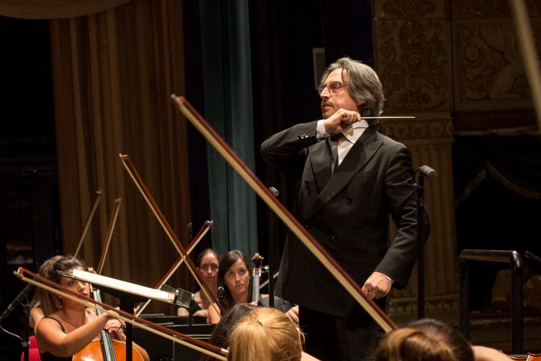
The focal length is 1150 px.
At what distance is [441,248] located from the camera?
299 inches

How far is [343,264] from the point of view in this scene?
3673 millimetres

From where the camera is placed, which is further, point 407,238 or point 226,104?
point 226,104

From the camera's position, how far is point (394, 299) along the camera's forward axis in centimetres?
721

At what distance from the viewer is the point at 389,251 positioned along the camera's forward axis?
3468mm

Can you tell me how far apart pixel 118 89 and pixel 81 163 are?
1.85 ft

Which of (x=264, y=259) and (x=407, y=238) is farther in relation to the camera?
(x=264, y=259)

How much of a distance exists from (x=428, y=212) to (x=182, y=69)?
1.88 m

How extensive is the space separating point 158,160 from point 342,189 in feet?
14.0

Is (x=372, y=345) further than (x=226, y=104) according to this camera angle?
No

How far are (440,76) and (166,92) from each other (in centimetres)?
180

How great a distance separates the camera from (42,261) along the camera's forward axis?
28.4ft

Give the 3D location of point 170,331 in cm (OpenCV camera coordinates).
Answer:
(-31, 47, 355)

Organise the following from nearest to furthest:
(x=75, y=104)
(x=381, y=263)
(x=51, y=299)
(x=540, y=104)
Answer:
(x=540, y=104), (x=381, y=263), (x=51, y=299), (x=75, y=104)

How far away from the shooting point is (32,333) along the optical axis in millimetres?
6118

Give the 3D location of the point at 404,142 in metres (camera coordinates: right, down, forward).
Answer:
(0.86, -0.24, 7.53)

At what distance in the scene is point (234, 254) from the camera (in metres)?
5.52

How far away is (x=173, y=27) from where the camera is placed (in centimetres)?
769

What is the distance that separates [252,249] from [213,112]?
826 mm

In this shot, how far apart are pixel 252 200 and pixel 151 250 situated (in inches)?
55.3

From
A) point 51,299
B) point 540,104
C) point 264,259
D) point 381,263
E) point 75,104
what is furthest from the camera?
point 75,104

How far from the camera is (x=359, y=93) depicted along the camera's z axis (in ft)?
12.0

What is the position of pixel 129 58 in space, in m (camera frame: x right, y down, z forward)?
(-0.97, -0.84, 7.87)
